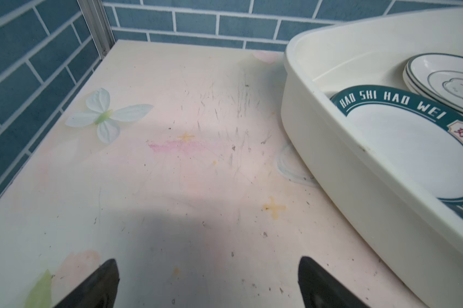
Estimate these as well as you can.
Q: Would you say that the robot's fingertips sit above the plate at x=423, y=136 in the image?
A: No
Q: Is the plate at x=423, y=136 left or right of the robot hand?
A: Right
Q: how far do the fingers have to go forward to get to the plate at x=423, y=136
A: Around 14.6 centimeters
